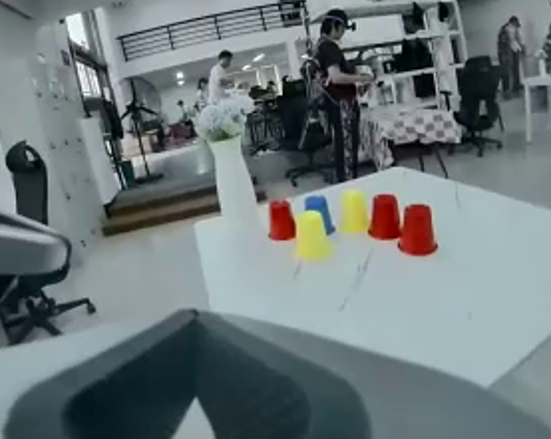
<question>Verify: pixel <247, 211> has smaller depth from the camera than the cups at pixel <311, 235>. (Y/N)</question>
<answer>N</answer>
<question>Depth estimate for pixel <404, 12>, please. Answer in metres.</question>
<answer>3.22 metres, roughly.</answer>
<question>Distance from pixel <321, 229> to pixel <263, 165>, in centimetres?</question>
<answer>Estimated: 322 centimetres.</answer>
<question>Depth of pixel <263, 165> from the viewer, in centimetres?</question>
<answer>Depth: 374 centimetres.</answer>
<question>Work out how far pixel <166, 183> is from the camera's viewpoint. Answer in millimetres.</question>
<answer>It's 3650 millimetres away.</answer>
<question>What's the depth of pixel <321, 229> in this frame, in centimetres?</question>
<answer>Roughly 60 centimetres.</answer>
